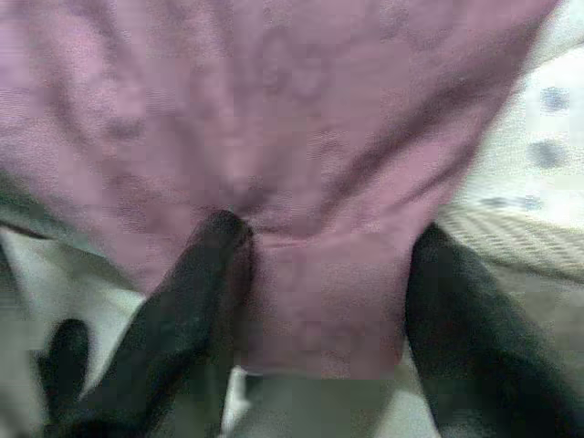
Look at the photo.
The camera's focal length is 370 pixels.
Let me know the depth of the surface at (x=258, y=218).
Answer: 9.0 centimetres
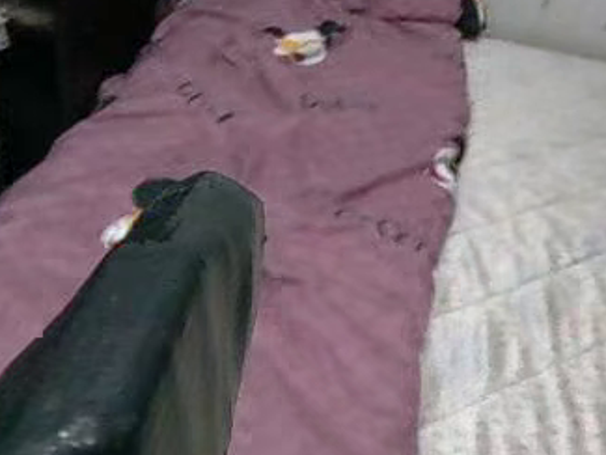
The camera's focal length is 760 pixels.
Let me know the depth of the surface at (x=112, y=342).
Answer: 6.6 centimetres
